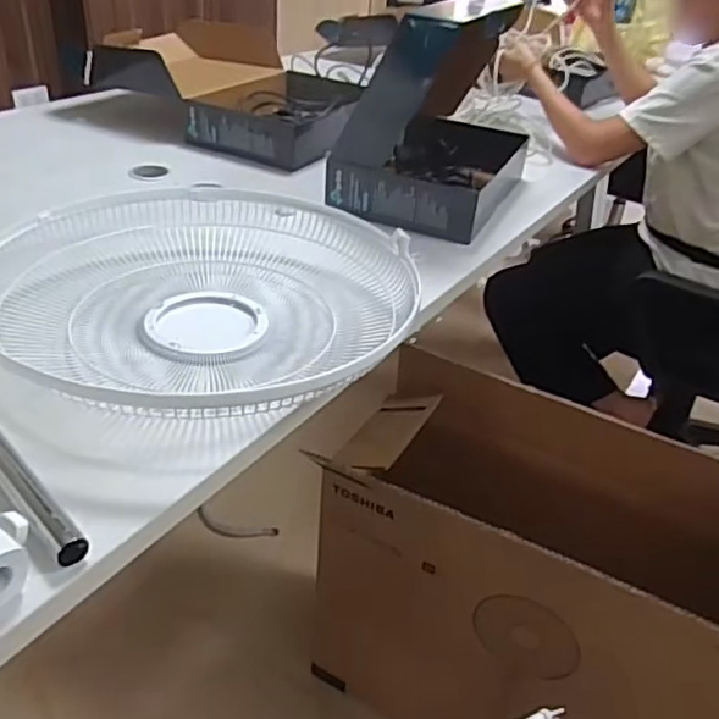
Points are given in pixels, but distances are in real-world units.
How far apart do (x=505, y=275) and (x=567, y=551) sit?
2.468 feet

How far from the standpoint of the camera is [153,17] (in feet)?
7.171

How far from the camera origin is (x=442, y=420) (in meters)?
1.064

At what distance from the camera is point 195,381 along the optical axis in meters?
0.734

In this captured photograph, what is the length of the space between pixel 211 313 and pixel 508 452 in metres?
0.512

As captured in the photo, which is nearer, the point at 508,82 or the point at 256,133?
the point at 256,133

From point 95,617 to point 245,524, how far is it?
32.4cm

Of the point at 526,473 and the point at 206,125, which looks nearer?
the point at 526,473

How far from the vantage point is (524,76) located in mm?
1373

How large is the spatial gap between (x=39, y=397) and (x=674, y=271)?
1.190 m

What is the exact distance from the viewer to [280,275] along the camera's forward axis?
0.836 metres

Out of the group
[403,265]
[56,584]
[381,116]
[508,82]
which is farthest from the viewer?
[508,82]

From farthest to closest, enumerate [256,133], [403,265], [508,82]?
[508,82] → [256,133] → [403,265]

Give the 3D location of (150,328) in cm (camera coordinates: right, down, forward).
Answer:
(-21.8, -3.2, 74.3)

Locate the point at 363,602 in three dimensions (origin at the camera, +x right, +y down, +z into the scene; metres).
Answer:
(0.006, 0.367, 1.070)

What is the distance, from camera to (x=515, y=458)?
3.462ft

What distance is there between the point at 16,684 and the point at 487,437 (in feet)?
2.922

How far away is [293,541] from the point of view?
4.831ft

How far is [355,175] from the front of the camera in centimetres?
100.5

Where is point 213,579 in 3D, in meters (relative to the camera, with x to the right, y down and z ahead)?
(-0.290, 0.436, 1.411)

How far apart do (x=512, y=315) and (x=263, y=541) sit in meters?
0.750

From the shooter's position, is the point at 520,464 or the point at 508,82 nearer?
the point at 520,464

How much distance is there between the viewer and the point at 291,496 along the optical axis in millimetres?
1477
